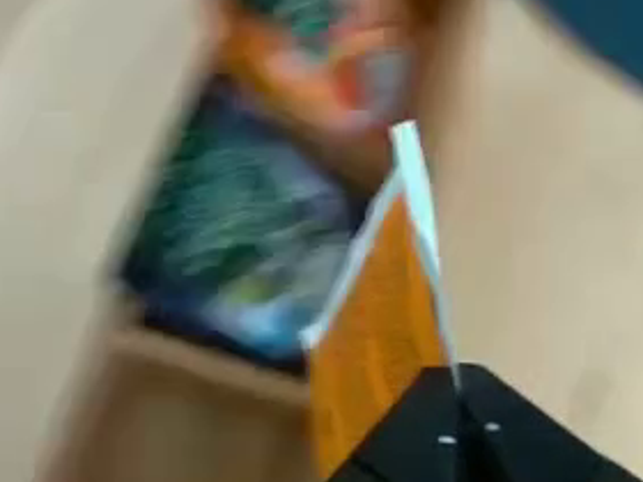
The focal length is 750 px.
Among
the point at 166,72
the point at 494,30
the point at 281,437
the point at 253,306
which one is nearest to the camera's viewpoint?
the point at 253,306

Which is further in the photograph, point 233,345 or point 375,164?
point 375,164

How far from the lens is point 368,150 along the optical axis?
0.250 m

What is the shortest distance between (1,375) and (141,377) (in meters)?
0.041

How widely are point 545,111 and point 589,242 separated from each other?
0.191 feet

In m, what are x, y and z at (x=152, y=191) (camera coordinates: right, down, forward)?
(-0.043, -0.013, 0.197)

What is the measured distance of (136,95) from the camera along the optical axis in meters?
0.264

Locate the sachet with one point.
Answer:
(382, 301)

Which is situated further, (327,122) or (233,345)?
(327,122)

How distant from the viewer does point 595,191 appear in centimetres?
30.1

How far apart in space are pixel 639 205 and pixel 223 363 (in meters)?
0.197

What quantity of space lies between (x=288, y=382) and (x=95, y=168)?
0.339 ft

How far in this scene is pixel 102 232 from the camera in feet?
0.809

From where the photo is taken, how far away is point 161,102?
26.6cm

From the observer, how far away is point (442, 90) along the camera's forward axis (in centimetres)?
24.4

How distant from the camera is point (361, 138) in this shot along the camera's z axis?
0.249 metres

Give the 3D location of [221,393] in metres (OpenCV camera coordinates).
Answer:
(-0.031, 0.048, 0.234)

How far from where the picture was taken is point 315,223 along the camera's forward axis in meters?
0.235
